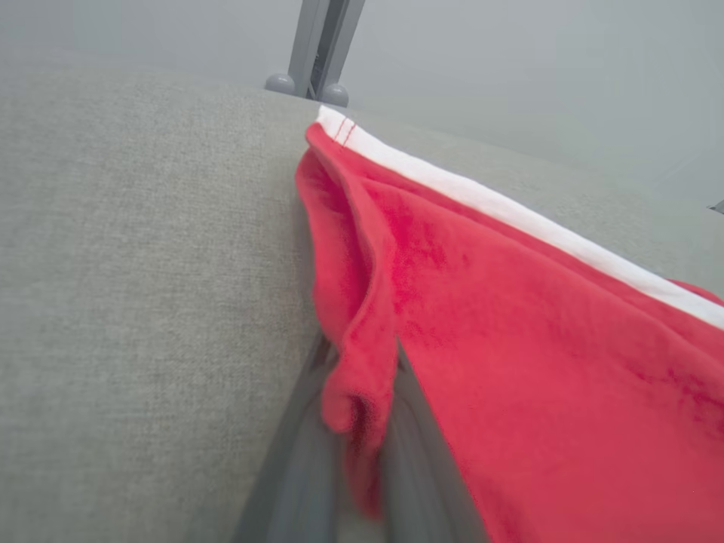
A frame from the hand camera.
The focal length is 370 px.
In this photo, does point (61, 106) lie less than 6 centimetres from the point the shot was taken from? Return JSON.
Answer: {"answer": false}
Camera distance of point (630, 81) (centimetres)? Round it. Return JSON.
Answer: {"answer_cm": 54}
What distance is point (229, 317) from the camera at (centimetres)? Round it. Return JSON.
Answer: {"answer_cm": 12}
distance from camera to point (501, 129) (centimetres)? Round it. Return JSON.
Answer: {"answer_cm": 59}
